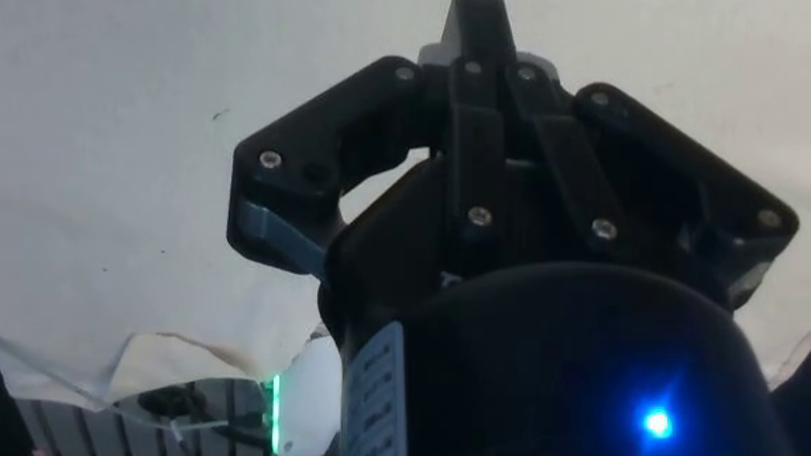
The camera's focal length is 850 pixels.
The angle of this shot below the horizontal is 36°.
